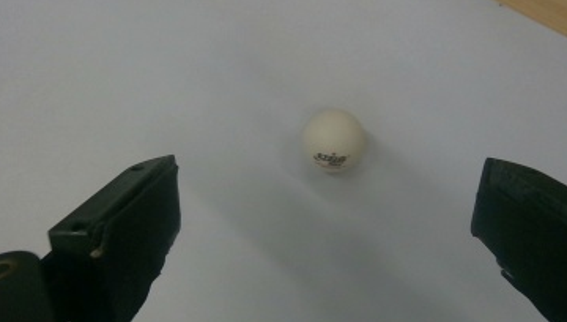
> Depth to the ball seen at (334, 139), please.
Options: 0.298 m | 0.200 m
0.200 m
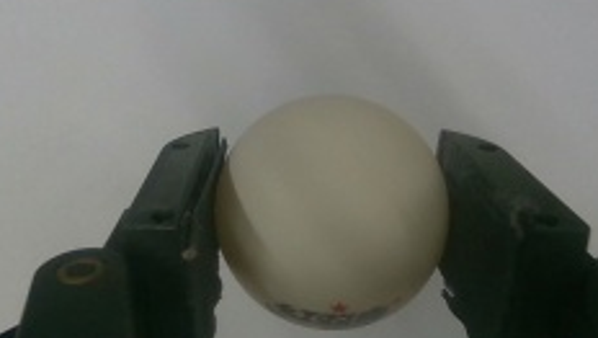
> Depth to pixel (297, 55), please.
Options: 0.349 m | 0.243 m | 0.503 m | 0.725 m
0.243 m
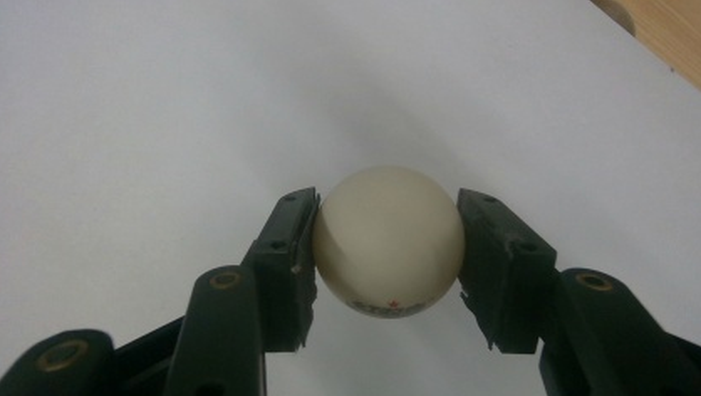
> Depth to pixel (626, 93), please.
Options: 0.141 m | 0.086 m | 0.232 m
0.232 m
